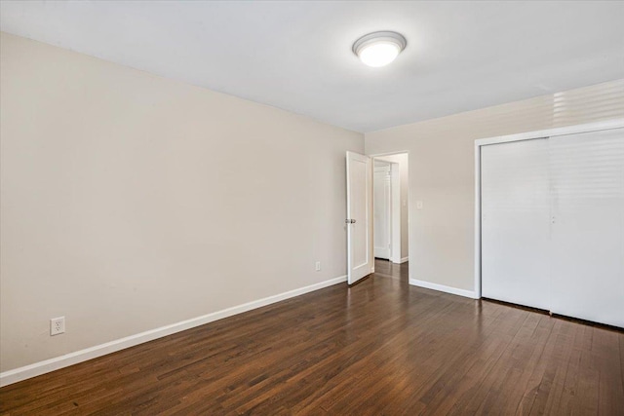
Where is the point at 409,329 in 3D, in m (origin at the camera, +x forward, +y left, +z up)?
(2.85, -0.99, -1.24)

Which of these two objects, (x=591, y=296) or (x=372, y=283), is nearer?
(x=591, y=296)

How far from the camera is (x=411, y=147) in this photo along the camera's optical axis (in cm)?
437

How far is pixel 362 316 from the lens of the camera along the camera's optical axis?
10.5ft

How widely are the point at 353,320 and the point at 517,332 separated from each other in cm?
161

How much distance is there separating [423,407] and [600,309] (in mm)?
2615

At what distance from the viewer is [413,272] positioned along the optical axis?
436 centimetres

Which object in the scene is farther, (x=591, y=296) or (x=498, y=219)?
(x=498, y=219)

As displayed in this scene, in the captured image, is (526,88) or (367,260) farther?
(367,260)

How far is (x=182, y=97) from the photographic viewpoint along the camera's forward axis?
282 cm

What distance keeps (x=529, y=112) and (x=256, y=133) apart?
3.28 metres

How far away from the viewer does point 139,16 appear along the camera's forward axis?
1.84 metres

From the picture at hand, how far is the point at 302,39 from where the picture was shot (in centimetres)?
209

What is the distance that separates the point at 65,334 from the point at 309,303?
239 centimetres

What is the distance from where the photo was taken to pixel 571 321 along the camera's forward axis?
3.06 m

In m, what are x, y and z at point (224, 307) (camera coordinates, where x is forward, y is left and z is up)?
(3.16, 0.99, -1.12)

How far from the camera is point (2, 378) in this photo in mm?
1983

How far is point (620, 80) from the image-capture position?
110 inches

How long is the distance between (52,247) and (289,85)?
2.50m

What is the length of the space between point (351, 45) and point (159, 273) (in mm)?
2642

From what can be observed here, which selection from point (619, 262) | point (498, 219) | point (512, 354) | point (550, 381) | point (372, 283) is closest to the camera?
point (550, 381)

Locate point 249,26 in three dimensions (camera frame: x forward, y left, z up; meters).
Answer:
(1.94, 0.43, 1.25)

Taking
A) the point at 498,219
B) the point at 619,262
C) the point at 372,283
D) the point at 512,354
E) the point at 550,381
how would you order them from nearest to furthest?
the point at 550,381 → the point at 512,354 → the point at 619,262 → the point at 498,219 → the point at 372,283
